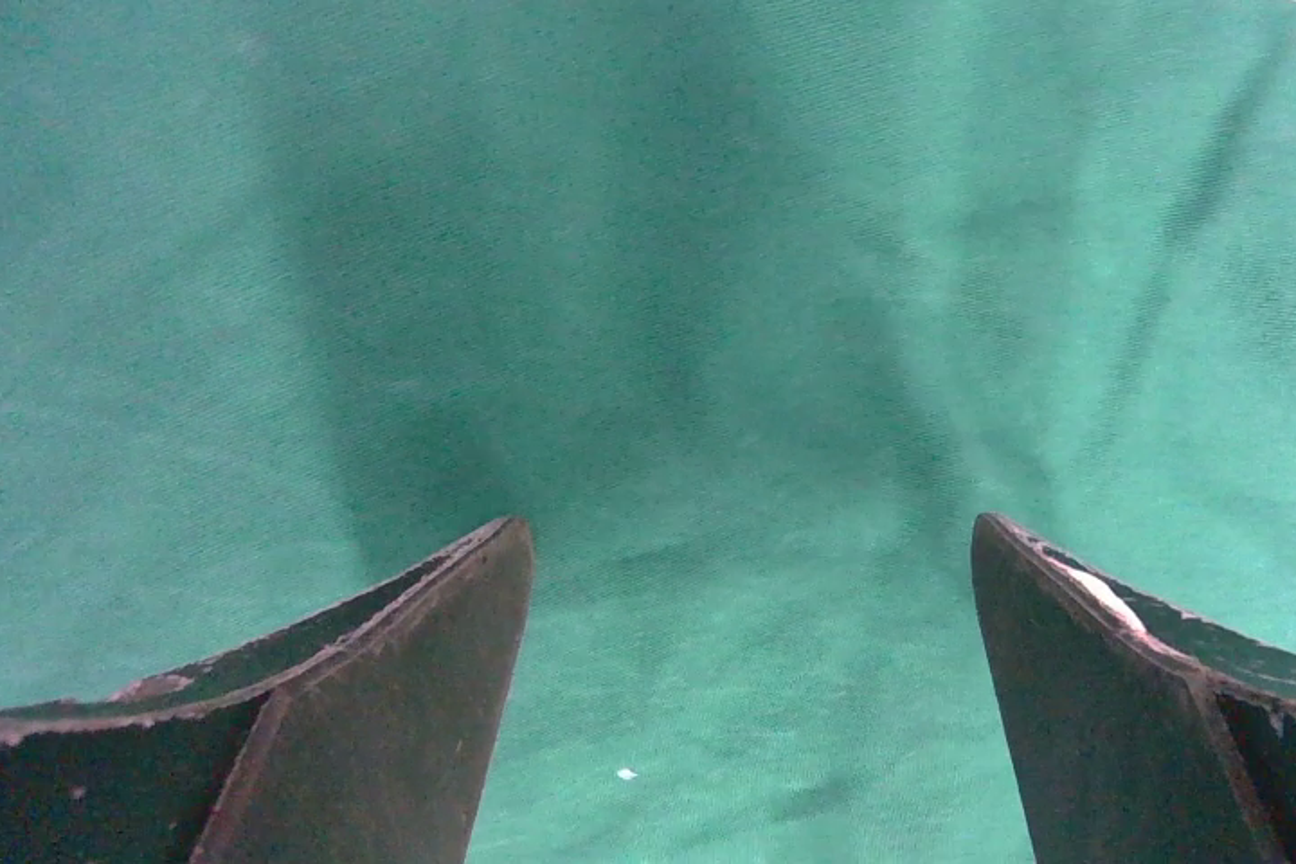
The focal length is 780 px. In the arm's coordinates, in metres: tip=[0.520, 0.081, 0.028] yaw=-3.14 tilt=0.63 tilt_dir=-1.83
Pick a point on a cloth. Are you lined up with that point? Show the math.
Cloth: at (742, 287)
Going straight down, the gripper lands at: (736, 508)
Error right in the image: about 0.002 m
Error up in the image: about 0.045 m
Image right, in the arm's axes = (cos(yaw), sin(yaw)) = (cos(-3.14), sin(-3.14)) = (-1.000, -0.002)
Image up, in the arm's axes = (-sin(yaw), cos(yaw)) = (0.002, -1.000)
Move = error right * image right + error up * image up = 0.002 * (-1.000, -0.002) + 0.045 * (0.002, -1.000) = (-0.002, -0.045) m
Target = tip + move = (0.520, 0.081) + (-0.002, -0.045) = (0.518, 0.036) m
Distance to move = sqrt((-0.002)^2 + (-0.045)^2) = 0.045 m
Lined up (within 0.02 m)? 0.045 >= 0.02, so no
